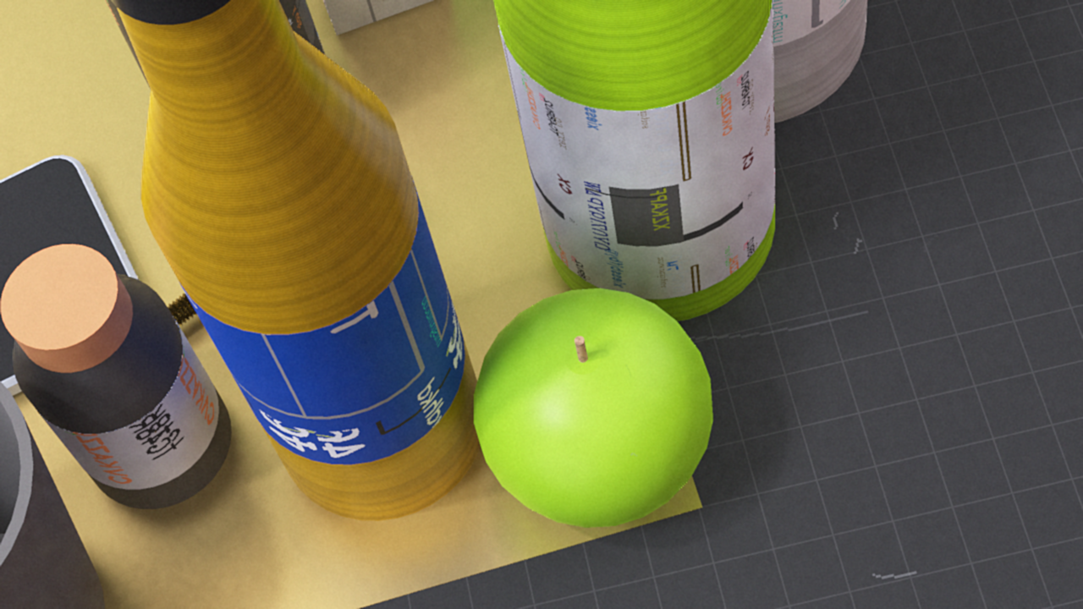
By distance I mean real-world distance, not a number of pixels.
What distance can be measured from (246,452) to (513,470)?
0.314 feet

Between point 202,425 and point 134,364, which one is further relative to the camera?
point 202,425

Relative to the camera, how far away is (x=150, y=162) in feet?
1.390

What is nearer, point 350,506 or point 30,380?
point 30,380

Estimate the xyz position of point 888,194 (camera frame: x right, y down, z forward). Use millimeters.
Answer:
(103, -32, 581)

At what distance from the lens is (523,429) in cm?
50.1

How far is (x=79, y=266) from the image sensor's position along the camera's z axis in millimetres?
495

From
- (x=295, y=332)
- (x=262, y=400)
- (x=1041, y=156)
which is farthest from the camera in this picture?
(x=1041, y=156)

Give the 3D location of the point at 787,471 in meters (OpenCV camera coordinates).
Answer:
(0.068, 0.046, 0.543)

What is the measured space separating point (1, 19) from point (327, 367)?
0.250 meters

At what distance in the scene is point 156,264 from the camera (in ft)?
1.960

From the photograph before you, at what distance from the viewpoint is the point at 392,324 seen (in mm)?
464

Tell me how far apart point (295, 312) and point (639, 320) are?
0.106m

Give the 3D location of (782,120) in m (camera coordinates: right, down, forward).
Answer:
(0.073, -0.056, 0.597)

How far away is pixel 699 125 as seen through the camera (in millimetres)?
483

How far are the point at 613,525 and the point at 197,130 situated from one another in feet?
0.581

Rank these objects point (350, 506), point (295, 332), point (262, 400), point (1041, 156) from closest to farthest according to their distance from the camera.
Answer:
point (295, 332) < point (262, 400) < point (350, 506) < point (1041, 156)

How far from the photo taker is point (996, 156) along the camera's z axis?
583 millimetres

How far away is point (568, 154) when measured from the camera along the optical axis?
0.499 m

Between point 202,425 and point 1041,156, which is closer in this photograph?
point 202,425

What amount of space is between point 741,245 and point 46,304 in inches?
7.46

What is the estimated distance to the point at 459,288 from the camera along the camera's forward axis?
1.908ft

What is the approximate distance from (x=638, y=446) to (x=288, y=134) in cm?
13.9
